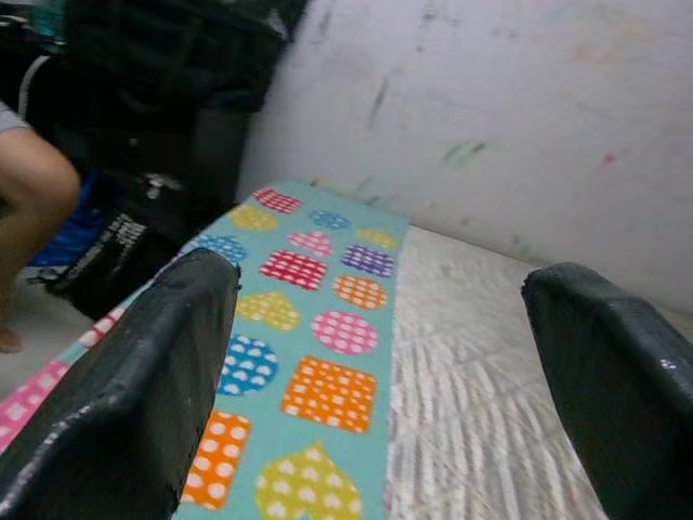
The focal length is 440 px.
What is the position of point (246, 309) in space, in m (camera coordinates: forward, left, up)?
(0.777, 0.177, -0.096)

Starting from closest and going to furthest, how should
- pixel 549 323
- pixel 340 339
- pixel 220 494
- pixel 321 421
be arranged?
pixel 549 323 → pixel 220 494 → pixel 321 421 → pixel 340 339

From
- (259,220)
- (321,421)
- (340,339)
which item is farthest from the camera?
(259,220)

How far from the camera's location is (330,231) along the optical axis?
3.833 ft

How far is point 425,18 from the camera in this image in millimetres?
1229

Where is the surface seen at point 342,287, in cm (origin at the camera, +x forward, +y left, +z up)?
(93.4, 0.9, -7.0)

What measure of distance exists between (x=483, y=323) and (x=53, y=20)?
4.201 feet

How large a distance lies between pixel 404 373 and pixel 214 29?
825 mm

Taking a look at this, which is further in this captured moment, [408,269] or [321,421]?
[408,269]

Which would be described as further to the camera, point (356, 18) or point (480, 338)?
point (356, 18)

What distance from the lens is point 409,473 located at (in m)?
0.56

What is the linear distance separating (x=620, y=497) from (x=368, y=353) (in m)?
0.70

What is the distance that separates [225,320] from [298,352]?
2.101 feet

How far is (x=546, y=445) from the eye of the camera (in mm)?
674

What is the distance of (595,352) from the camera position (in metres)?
0.07

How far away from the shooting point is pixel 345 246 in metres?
1.12

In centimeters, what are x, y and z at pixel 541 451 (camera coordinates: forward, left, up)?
(65.9, -29.2, -29.4)

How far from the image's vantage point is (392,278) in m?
1.03

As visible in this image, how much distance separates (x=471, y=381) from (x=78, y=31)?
3.697 feet

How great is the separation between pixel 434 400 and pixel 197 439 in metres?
0.67

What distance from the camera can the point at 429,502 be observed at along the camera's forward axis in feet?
1.75

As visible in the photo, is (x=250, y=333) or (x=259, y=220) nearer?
(x=250, y=333)

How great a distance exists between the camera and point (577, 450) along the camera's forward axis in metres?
0.09
